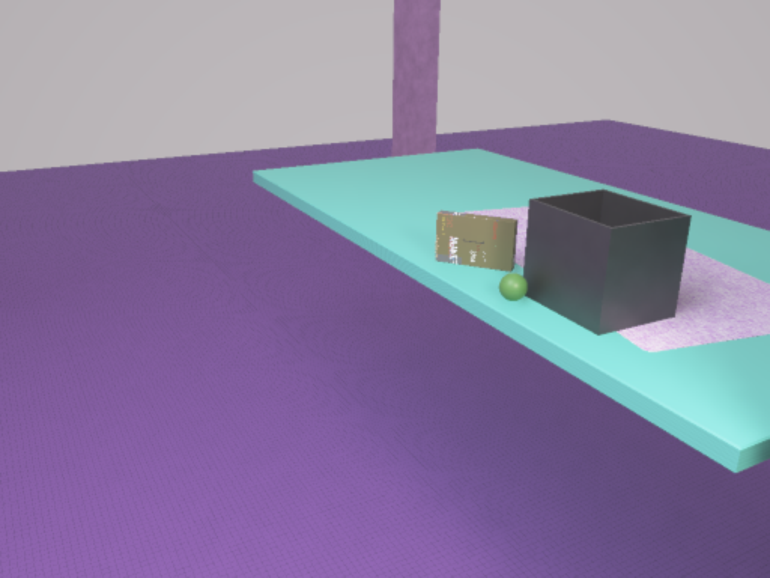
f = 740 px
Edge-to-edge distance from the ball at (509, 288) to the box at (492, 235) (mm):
98
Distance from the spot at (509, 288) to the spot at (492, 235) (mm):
150
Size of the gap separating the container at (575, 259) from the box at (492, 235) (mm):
83
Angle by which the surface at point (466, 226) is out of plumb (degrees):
0
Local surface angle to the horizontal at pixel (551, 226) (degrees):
90
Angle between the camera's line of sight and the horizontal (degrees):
21
